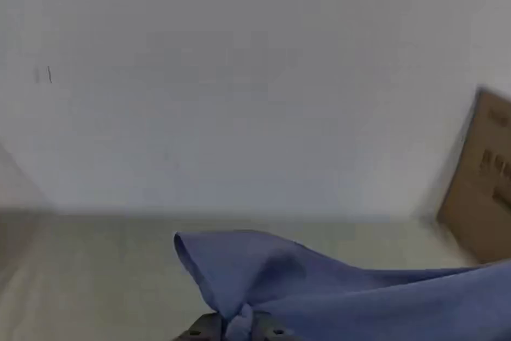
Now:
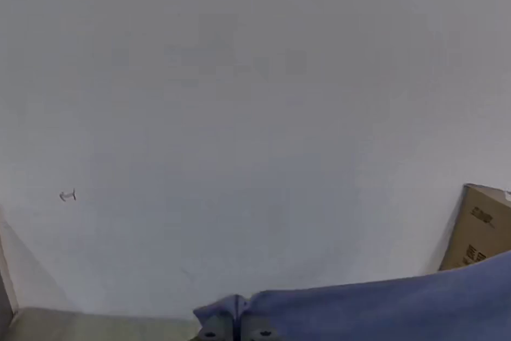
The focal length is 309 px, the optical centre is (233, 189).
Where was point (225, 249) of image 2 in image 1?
[215, 128]
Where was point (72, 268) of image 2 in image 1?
[46, 159]
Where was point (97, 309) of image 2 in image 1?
[74, 207]
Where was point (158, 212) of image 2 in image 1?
[140, 83]
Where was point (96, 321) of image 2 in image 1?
[71, 220]
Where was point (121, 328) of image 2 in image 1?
[97, 226]
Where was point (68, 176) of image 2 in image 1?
[43, 51]
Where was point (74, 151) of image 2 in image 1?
[51, 23]
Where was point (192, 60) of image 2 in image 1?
out of view
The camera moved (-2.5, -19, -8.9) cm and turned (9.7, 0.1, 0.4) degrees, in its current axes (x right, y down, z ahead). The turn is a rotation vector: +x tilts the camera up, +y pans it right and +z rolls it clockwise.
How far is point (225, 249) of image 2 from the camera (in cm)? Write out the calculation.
Match in image 1: (215, 128)
Lens distortion: small
Without the rotation = (215, 128) rotated by (-9.7, -0.1, -0.4) degrees = (215, 181)
Disparity in y = 181 - 249 = -68 px
Pixels from centre = 181 - 189 = -8 px
Depth = (focal length * move down - pixels from centre * move ahead) / disparity = (309 * (-19) - (-8) * (-8.9)) / (-68) = (-5871 - 71.2) / (-68) = -5942.2 / (-68) = 87.4 cm
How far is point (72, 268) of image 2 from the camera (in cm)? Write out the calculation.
Match in image 1: (46, 159)
Lens distortion: too large to triangulate
Estimated depth: about 83.4 cm
